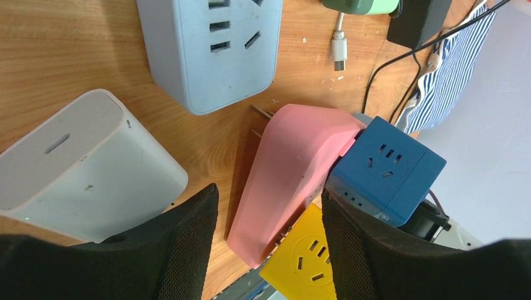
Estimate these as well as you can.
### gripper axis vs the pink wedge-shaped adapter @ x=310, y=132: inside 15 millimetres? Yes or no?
No

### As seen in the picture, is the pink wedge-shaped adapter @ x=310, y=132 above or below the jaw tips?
Above

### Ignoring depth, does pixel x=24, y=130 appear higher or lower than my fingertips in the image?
Higher

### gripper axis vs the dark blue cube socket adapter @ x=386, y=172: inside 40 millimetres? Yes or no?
No

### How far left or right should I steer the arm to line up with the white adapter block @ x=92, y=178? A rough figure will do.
Left by 5 centimetres

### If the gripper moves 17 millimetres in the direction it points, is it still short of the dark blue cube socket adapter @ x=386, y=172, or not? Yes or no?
Yes

